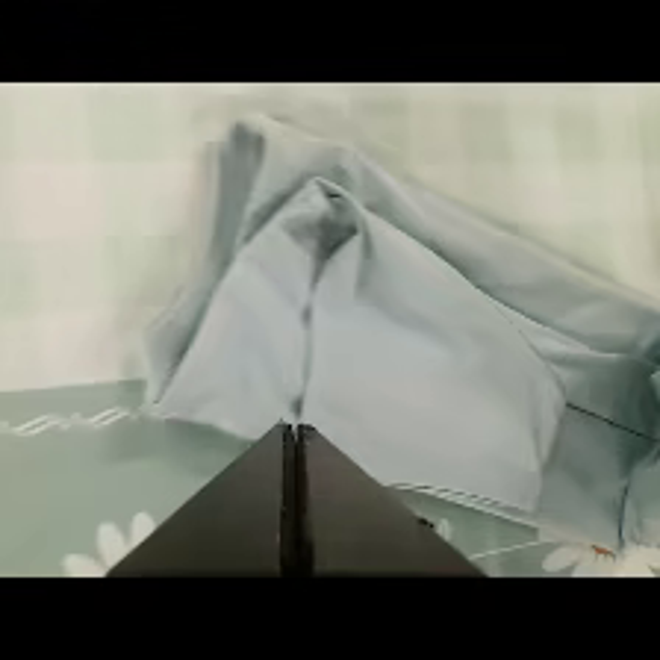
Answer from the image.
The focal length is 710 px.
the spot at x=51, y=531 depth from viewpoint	35.5 cm
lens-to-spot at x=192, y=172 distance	39.1 cm
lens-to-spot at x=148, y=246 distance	38.1 cm
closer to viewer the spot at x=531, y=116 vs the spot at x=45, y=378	the spot at x=45, y=378
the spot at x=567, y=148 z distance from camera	48.9 cm
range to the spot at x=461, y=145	45.7 cm
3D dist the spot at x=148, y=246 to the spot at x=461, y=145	21.3 cm
